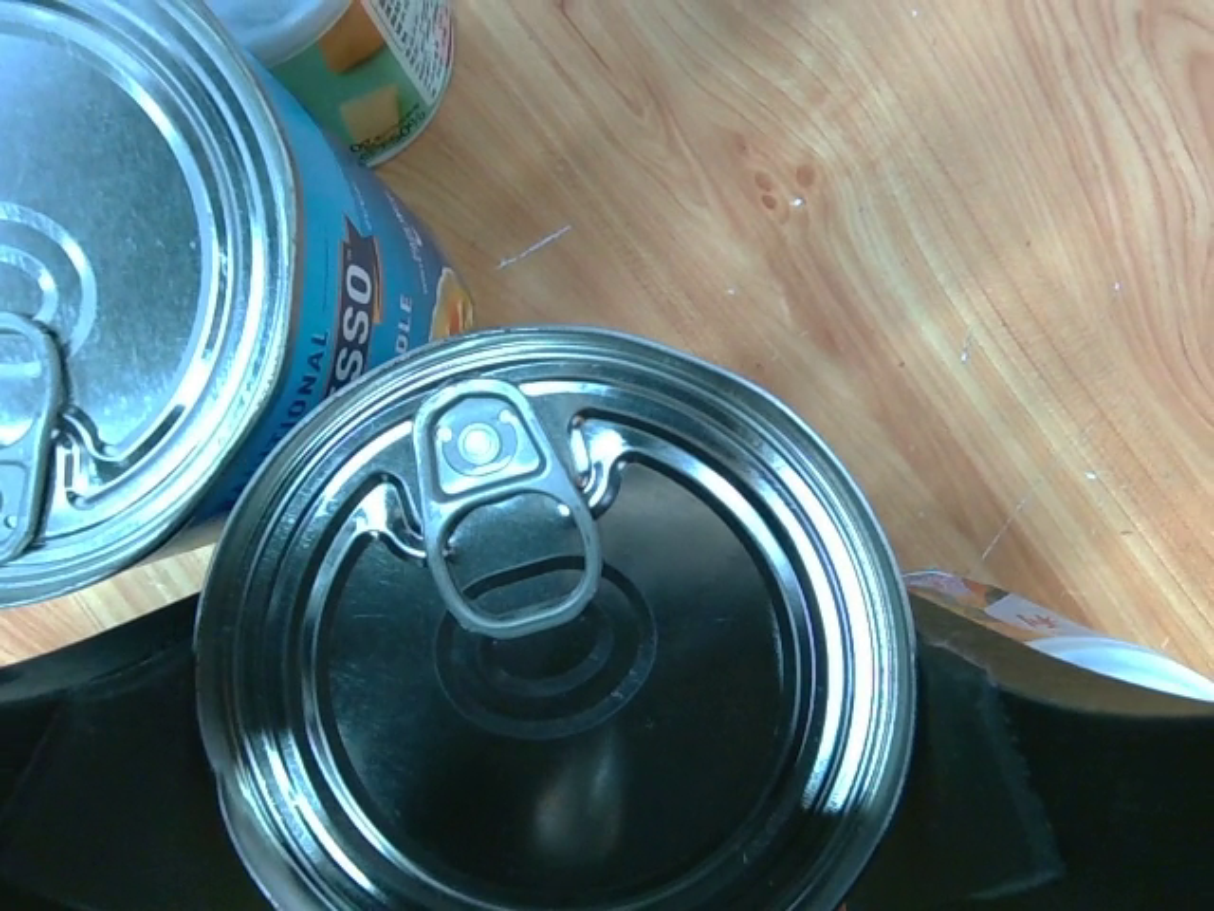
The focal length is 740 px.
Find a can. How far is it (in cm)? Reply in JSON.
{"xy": [554, 606], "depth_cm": 8.3}
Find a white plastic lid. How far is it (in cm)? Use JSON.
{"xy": [275, 29], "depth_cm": 12.7}
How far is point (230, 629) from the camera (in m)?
0.082
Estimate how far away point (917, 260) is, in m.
0.191
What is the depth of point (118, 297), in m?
0.089
